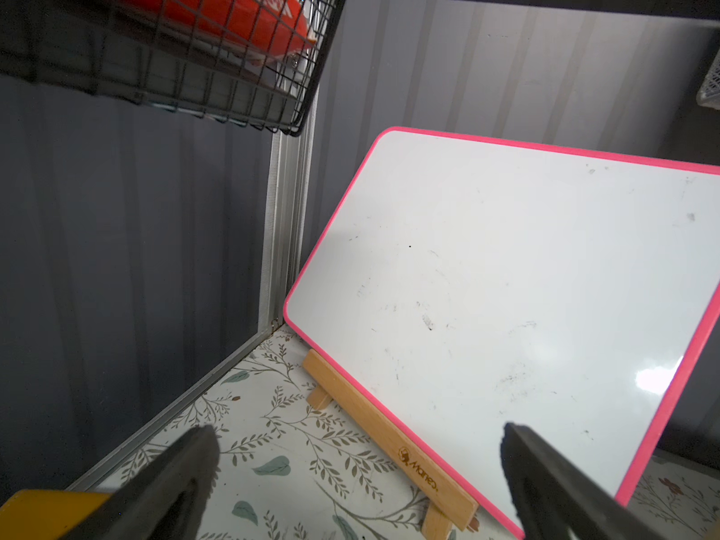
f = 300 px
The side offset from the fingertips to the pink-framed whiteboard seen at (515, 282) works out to 14 centimeters right.
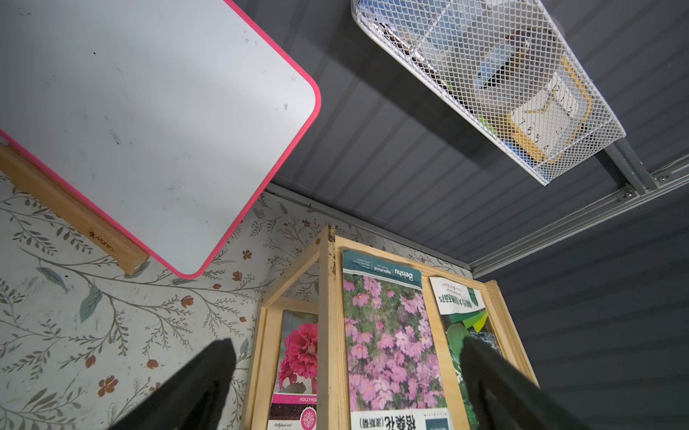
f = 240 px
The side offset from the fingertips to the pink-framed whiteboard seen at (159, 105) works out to 20 centimeters left.
